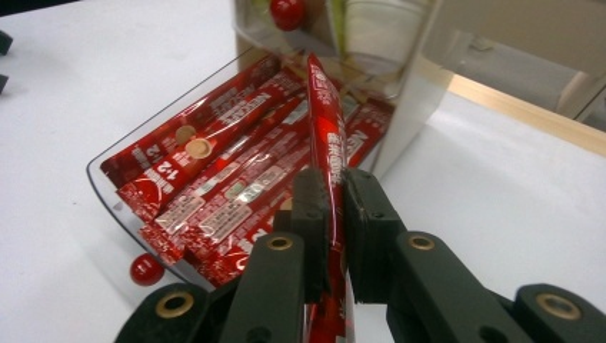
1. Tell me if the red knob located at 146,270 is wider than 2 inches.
No.
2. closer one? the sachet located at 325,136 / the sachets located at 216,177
The sachet.
